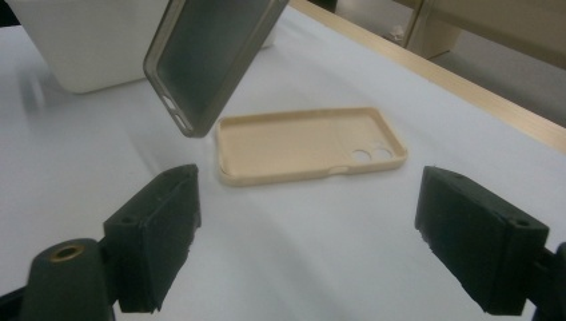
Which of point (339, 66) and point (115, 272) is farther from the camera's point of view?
point (339, 66)

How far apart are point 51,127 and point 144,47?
0.12 metres

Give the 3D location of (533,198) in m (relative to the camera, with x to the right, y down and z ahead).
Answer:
(0.212, 0.032, 0.243)

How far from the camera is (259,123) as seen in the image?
0.29m

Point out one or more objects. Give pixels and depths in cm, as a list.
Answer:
- beige case (310, 143): 27.3 cm

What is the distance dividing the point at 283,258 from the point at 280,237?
0.053ft

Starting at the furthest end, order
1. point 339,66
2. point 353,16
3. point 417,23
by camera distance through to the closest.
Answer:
point 353,16
point 417,23
point 339,66

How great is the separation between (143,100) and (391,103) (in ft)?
0.89

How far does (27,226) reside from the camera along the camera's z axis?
199mm

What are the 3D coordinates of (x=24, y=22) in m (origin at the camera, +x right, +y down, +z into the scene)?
(-0.220, -0.117, 0.246)

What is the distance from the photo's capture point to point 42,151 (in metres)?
0.25

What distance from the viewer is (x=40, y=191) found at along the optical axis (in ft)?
0.72

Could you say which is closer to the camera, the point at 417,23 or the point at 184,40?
the point at 184,40

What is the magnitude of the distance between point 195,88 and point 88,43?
0.568ft

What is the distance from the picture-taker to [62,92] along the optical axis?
30.3 cm

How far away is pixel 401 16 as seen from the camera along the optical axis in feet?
7.57

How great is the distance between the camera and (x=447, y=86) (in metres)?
0.41

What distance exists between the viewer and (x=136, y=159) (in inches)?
9.74
